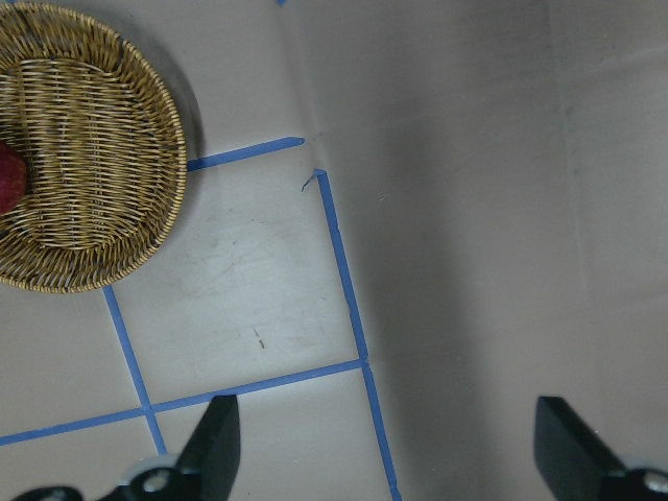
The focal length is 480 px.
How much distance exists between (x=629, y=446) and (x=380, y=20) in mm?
517

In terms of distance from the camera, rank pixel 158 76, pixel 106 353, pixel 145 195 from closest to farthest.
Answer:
pixel 158 76
pixel 145 195
pixel 106 353

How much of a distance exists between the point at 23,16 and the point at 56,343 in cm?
30.6

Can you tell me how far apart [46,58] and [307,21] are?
0.24 m

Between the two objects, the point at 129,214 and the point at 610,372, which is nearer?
the point at 129,214

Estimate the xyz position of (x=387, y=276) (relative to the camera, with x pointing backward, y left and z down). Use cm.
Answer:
(-48.5, -4.9, 2.7)

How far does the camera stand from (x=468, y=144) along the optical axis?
46.3cm

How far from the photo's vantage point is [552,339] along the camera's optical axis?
0.50 meters

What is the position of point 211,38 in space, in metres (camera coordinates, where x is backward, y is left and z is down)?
(-0.440, 0.116, -0.193)

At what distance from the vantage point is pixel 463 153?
46.4 cm

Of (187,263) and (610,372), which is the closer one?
(187,263)

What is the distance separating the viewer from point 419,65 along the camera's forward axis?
44.8 centimetres

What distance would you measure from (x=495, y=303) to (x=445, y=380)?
0.10 m

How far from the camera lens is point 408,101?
0.45 metres

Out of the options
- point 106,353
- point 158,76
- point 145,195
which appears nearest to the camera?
point 158,76

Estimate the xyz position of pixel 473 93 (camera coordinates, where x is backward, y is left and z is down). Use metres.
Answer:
(-0.454, -0.127, -0.147)

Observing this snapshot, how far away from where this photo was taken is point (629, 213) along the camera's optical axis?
0.48 m

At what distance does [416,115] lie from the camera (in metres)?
0.46

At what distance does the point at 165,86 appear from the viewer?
44.6 cm

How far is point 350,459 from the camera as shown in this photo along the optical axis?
0.52 meters

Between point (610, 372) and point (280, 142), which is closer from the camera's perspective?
point (280, 142)

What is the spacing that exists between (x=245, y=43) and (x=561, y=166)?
12.63 inches
